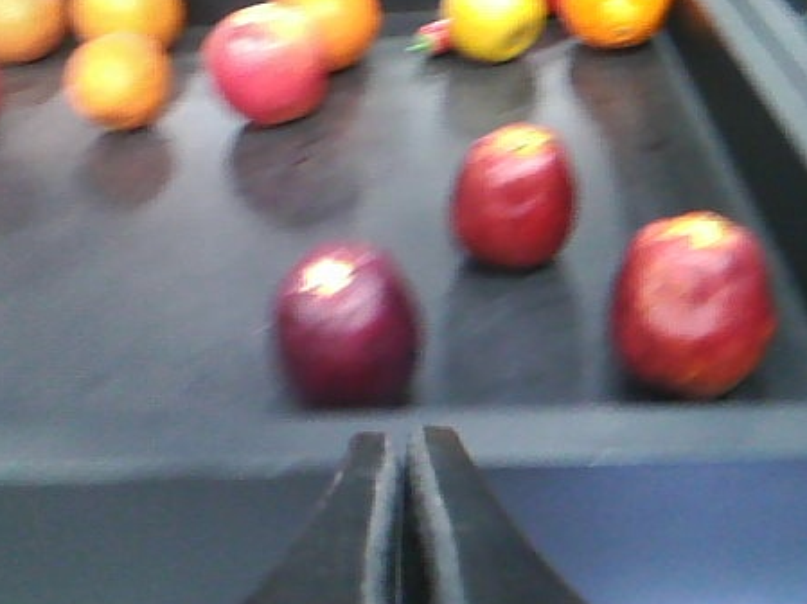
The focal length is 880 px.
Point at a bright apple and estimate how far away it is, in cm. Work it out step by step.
Location: (694, 306)
Endpoints: (669, 392), (724, 216)
Size in pixels = sqrt((724 - 669)^2 + (392 - 216)^2) = 184 px
True size ≈ 8.7 cm
Depth = focal length * true size / size in pixels = 880 * 8.7 / 184 = 41.6 cm
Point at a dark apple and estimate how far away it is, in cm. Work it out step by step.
Location: (345, 328)
Endpoints: (274, 326), (417, 326)
Size in pixels = 417 - 274 = 143 px
True size ≈ 7.0 cm
Depth = focal length * true size / size in pixels = 880 * 7.0 / 143 = 43.1 cm
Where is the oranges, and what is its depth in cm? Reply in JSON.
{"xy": [124, 2], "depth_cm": 86.4}
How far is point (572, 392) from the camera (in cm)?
44.9
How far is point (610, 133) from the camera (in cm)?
67.9
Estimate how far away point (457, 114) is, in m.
0.73
